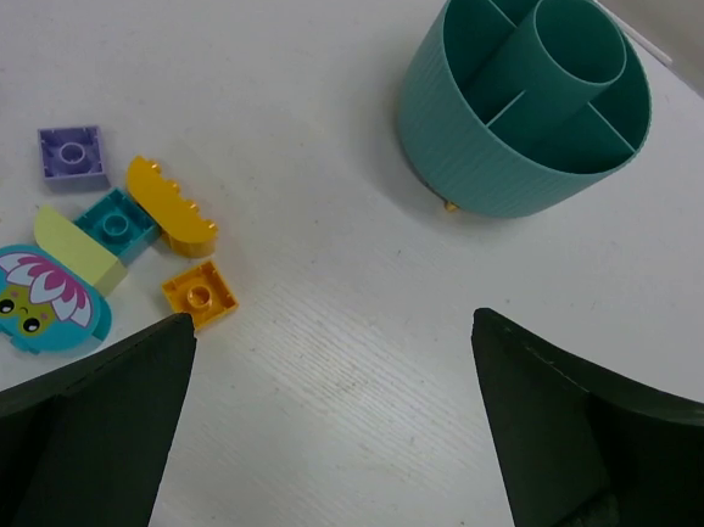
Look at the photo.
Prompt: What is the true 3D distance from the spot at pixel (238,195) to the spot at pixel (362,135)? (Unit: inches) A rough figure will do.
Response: 4

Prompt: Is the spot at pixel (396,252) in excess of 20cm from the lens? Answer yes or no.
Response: yes

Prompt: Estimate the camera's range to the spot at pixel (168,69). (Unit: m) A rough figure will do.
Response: 0.32

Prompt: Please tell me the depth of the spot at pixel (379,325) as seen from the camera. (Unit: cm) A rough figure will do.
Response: 31

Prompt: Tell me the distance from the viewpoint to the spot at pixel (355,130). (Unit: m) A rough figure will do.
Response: 0.35

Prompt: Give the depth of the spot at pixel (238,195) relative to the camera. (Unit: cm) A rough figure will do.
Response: 31

